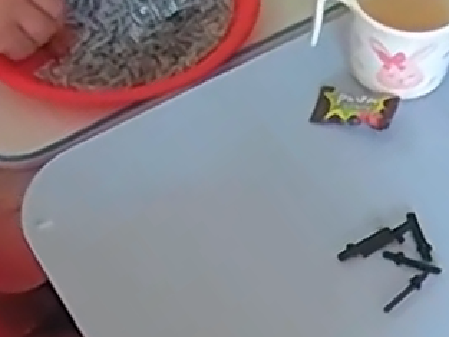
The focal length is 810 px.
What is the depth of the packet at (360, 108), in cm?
53.4
